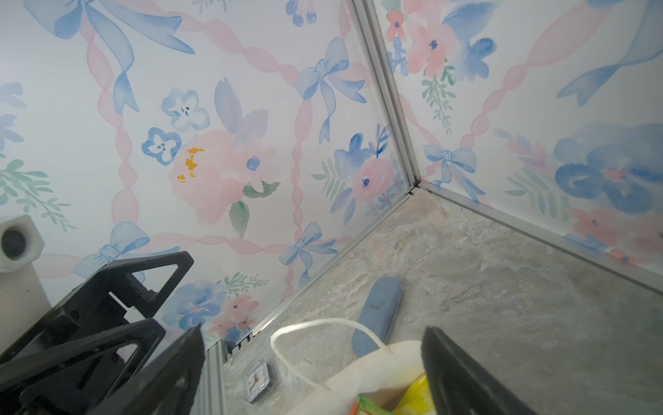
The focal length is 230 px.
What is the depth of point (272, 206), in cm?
57.2
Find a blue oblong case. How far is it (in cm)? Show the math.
Position in the image: (380, 315)
Edge pixels: (361, 312), (391, 322)
Span in pixels = sqrt((391 - 361)^2 + (322 - 312)^2) = 32 px
Real span ≈ 6.0 cm
Distance from the camera = focal length * real span / span in pixels = 230 * 6.0 / 32 = 43.1 cm
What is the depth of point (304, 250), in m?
0.667
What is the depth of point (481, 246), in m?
0.480
